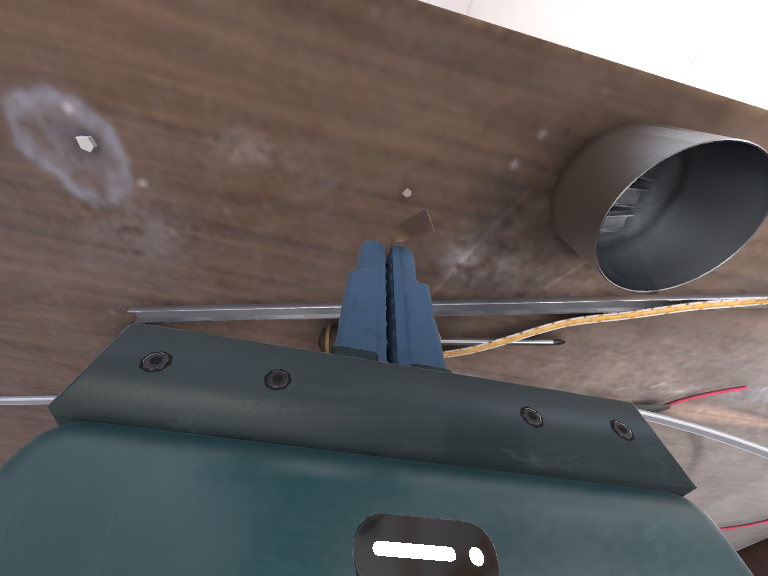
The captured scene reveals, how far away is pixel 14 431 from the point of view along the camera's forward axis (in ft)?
1.158

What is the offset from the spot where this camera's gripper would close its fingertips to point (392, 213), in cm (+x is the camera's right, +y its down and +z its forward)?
(0.6, -3.7, 6.0)

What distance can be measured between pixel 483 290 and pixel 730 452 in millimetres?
407

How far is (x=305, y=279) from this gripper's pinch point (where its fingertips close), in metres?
0.107

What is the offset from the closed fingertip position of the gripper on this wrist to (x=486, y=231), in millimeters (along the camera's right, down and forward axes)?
(71, -26, 67)

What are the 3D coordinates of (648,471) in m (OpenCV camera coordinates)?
(0.050, 0.035, 0.060)

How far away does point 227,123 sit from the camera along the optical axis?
18.2 centimetres

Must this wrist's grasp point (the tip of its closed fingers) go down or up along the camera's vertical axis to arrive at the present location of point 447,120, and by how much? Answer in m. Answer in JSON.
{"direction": "up", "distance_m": 0.083}

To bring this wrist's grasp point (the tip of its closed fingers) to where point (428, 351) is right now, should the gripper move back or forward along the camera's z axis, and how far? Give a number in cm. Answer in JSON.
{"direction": "back", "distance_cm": 6.0}

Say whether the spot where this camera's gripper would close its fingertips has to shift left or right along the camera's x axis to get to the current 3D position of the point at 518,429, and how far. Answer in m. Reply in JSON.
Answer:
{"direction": "right", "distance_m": 0.026}

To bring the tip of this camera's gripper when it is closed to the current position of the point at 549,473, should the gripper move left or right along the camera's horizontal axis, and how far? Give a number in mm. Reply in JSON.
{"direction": "right", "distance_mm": 29}

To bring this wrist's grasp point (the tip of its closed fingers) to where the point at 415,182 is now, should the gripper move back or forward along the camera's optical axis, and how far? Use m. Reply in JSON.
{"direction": "forward", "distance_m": 0.048}

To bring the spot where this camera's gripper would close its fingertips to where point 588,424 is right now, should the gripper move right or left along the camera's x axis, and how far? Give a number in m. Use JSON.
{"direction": "right", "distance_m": 0.043}

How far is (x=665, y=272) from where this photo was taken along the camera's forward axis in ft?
0.615

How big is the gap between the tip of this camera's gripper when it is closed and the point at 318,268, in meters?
0.096

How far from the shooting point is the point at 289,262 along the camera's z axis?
23.3 cm

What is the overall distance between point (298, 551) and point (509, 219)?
0.214 meters

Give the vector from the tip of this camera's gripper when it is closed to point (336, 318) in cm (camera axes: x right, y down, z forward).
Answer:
(-3.8, 3.7, 10.1)

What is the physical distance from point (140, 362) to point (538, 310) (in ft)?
0.848

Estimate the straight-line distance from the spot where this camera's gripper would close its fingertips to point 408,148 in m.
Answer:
0.081
